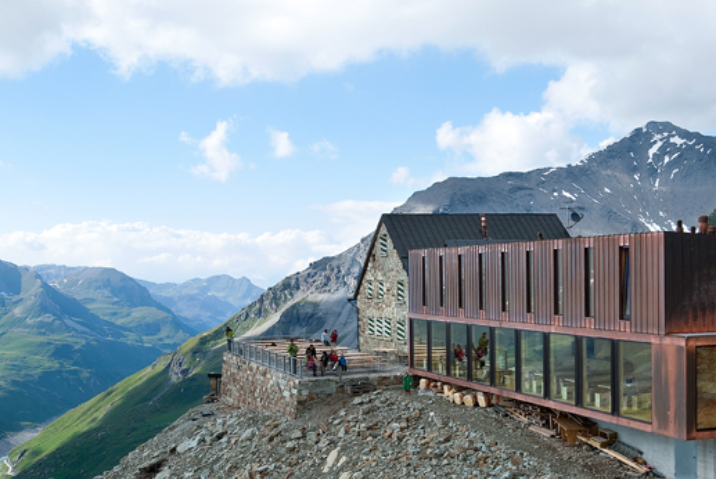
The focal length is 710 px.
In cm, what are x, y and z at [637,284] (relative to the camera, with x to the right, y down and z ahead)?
(718, 117, 1750)

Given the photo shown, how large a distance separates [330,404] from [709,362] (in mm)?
15296

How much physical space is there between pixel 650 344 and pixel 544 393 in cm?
474

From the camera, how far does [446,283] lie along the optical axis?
88.1 ft

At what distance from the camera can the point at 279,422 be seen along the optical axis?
2807cm

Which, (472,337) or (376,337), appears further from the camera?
(376,337)

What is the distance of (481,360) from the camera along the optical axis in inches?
952

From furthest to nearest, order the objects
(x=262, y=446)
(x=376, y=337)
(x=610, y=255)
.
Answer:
(x=376, y=337)
(x=262, y=446)
(x=610, y=255)

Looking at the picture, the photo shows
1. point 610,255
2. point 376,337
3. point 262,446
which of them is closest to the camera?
point 610,255

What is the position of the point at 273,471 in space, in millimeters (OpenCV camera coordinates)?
(-2754, 7810, 23790)

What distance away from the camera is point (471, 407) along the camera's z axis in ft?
78.6

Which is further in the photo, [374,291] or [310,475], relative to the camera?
[374,291]

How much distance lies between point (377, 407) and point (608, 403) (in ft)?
31.3

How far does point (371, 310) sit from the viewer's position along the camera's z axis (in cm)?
4064

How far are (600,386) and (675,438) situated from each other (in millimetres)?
2620

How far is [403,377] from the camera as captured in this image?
93.7 ft

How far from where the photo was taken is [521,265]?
22.6 metres

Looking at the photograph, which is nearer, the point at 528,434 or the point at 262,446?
the point at 528,434

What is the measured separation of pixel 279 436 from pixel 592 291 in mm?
13257

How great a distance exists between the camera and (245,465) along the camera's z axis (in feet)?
83.4

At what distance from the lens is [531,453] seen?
62.9ft

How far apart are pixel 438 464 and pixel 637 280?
7.40 meters

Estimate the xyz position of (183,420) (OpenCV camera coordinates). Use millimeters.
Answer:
(-9231, 9790, 38712)
